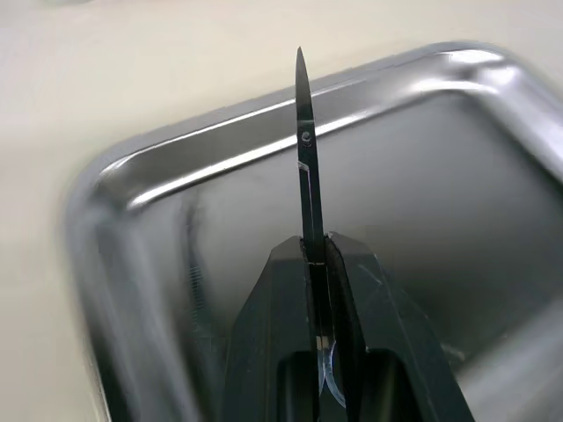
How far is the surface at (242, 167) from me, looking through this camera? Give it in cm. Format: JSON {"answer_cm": 21.0}
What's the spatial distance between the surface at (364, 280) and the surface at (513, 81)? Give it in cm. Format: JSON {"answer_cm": 27.5}
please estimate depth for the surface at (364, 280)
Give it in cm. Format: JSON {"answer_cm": 6.9}
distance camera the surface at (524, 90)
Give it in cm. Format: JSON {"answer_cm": 26.0}
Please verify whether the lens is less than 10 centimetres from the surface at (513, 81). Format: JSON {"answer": false}
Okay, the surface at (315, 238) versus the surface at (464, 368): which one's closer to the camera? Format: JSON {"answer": "surface at (315, 238)"}
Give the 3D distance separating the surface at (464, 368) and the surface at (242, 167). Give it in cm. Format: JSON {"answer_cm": 16.0}
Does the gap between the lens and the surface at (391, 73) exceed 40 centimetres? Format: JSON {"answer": false}
